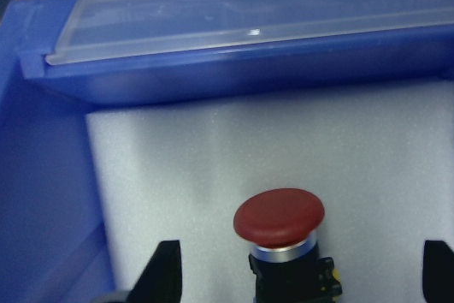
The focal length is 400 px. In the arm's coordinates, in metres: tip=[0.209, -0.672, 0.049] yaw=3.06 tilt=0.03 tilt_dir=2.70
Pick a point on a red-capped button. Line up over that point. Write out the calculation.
Red-capped button: pixel (279, 217)
Going straight down, the gripper lands at: (305, 248)
Error right in the picture ≈ -0.011 m
Error up in the picture ≈ 0.013 m
Picture right, in the arm's axes = (cos(yaw), sin(yaw)) = (cos(3.06), sin(3.06)) = (-0.997, 0.082)
Picture up, in the arm's axes = (-sin(yaw), cos(yaw)) = (-0.082, -0.997)
Move = error right · picture right + error up · picture up = -0.011 · (-0.997, 0.082) + 0.013 · (-0.082, -0.997) = (0.010, -0.014) m
Goal = tip + move = (0.209, -0.672) + (0.010, -0.014) = (0.219, -0.686) m
Length of the move = √(0.010² + (-0.014)²) = 0.017 m
Lined up already (within 0.02 m)? 0.017 < 0.02, so yes
